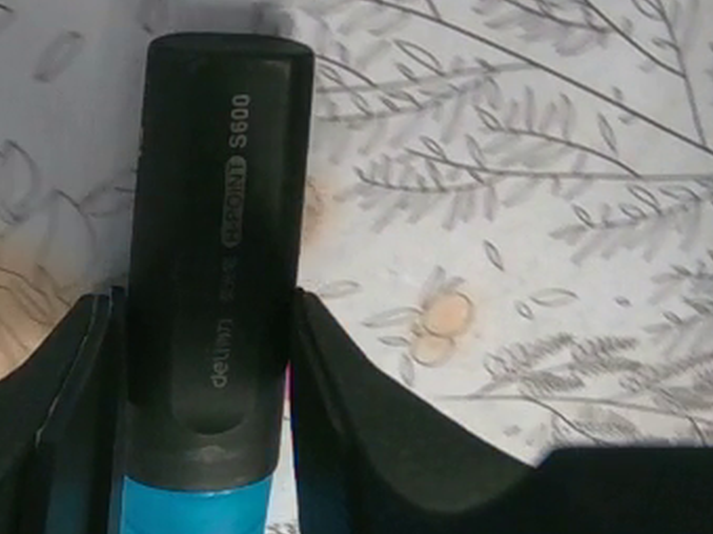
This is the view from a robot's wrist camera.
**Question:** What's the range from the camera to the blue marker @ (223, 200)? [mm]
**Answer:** Close to 124 millimetres.

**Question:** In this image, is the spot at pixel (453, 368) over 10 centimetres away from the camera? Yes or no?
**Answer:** Yes.

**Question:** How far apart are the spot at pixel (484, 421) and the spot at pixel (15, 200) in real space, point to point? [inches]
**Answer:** They're about 4.2 inches apart.

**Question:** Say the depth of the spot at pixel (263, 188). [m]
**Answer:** I'd estimate 0.126 metres.

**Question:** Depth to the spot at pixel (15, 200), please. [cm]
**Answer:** I'd say 13.2 centimetres.

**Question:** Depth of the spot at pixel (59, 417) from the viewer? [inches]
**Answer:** Estimated at 3.5 inches.

